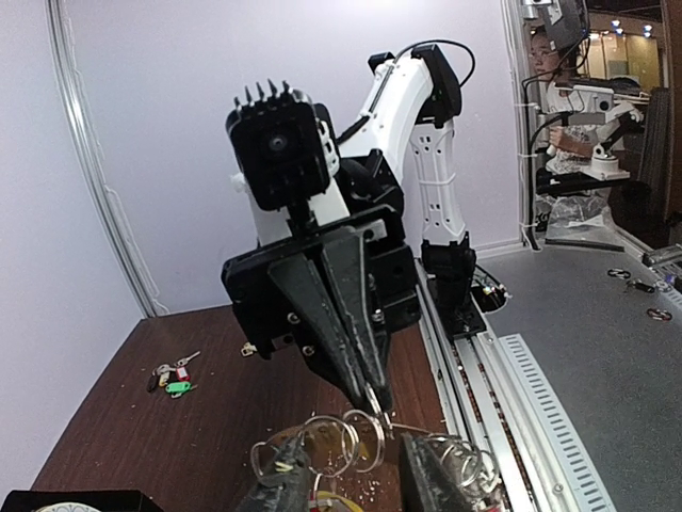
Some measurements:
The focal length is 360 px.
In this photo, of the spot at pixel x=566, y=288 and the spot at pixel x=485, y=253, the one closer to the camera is the spot at pixel x=566, y=288.
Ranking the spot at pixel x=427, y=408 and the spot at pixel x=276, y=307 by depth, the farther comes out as the spot at pixel x=427, y=408.
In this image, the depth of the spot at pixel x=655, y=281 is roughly 55 cm.
